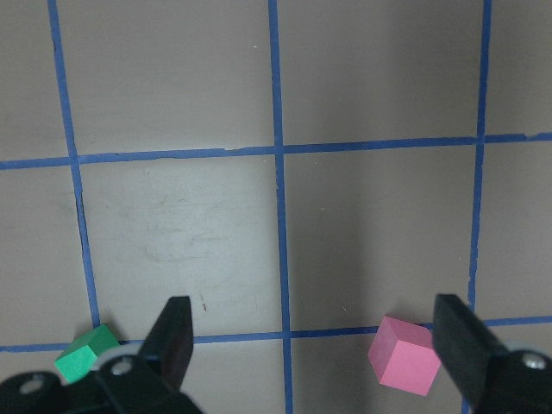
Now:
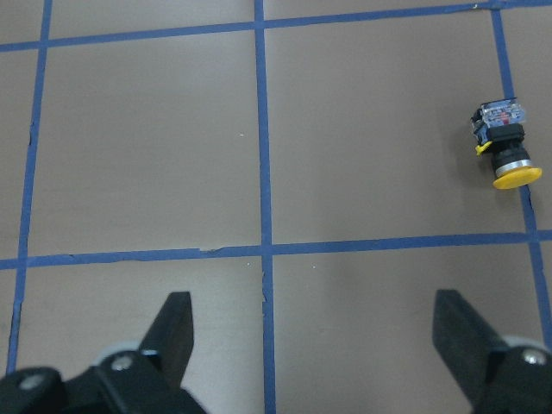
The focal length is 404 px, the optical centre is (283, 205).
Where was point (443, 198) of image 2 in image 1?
[420, 109]
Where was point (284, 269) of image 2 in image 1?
[293, 165]
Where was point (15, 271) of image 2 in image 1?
[69, 167]
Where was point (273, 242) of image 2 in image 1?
[284, 143]
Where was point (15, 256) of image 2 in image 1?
[67, 155]
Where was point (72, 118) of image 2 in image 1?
[91, 23]
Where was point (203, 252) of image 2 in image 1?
[227, 151]
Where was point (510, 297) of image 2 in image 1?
[455, 185]
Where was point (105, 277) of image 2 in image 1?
[148, 171]
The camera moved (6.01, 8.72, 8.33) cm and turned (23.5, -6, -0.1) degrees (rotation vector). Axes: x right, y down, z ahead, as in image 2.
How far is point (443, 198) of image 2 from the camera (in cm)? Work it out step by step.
In image 1: (420, 109)
Lens distortion: small
Corrected for the turn = (420, 109) rotated by (-23.5, 6, 0.1) degrees = (468, 277)
Disparity in y = 277 − 198 = 79 px
Pixels from centre = 277 − 205 = 72 px
Depth = (focal length × move down − pixels from centre × move ahead) ÷ disparity = (404 × 8.72 − 72 × 8.33) ÷ 79 = (3522.88 − 599.76) ÷ 79 = 2923.12 ÷ 79 = 37.0 cm
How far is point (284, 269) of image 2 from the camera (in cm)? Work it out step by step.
In image 1: (293, 165)
Lens distortion: small
Corrected for the turn = (293, 165) rotated by (-23.5, 6, 0.1) degrees = (338, 336)
Disparity in y = 336 − 269 = 67 px
Pixels from centre = 336 − 205 = 131 px
Depth = (focal length × move down − pixels from centre × move ahead) ÷ disparity = (404 × 8.72 − 131 × 8.33) ÷ 67 = (3522.88 − 1091.23) ÷ 67 = 2431.65 ÷ 67 = 36.3 cm
